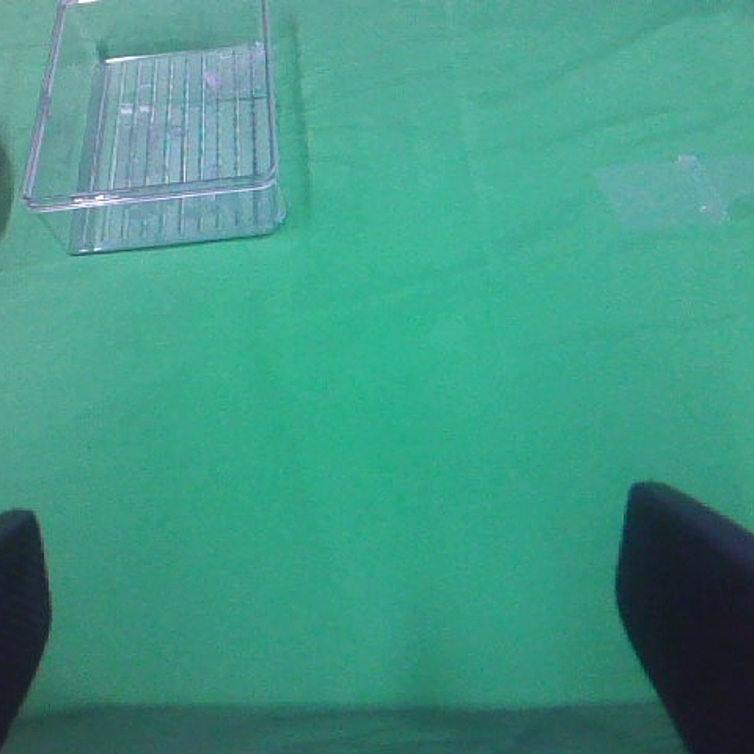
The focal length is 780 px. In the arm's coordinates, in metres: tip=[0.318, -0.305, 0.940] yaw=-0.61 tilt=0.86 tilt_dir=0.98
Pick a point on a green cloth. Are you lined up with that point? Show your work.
Green cloth: pixel (325, 456)
Where the gripper would land if lowered vertically: (314, 687)
Error right in the image ≈ 0.005 m
Error up in the image ≈ 0.097 m
Image right, in the arm's axes = (cos(yaw), sin(yaw)) = (cos(-0.61), sin(-0.61)) = (0.820, -0.573)
Image up, in the arm's axes = (-sin(yaw), cos(yaw)) = (0.573, 0.820)
Move = error right × image right + error up × image up = 0.005 × (0.820, -0.573) + 0.097 × (0.573, 0.820) = (0.060, 0.077) m
Goal = tip + move = (0.318, -0.305) + (0.060, 0.077) = (0.378, -0.228) m
Length of the move = √(0.060² + 0.077²) = 0.098 m
Lined up (within 0.02 m)? 0.098 ≥ 0.02, so no
